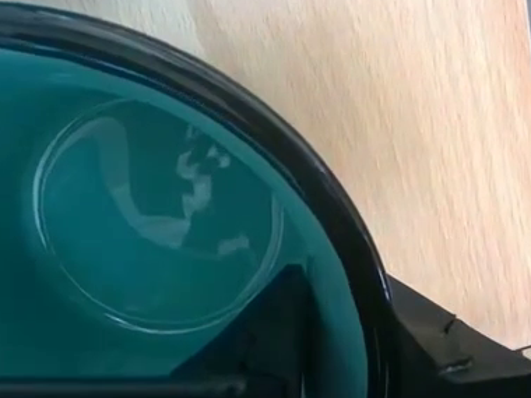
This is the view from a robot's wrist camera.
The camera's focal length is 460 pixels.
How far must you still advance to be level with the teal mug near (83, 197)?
42 millimeters
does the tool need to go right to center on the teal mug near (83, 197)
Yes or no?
no
